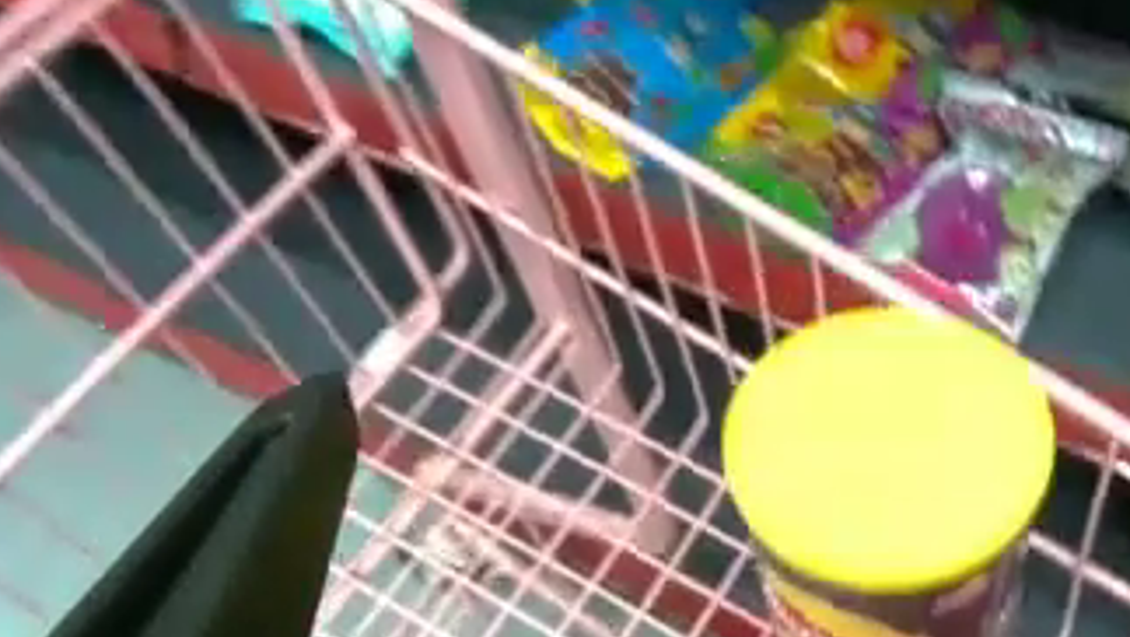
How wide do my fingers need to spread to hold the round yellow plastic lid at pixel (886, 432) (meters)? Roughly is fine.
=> About 0.07m.
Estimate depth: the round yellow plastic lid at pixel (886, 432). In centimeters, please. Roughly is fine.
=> About 24cm.
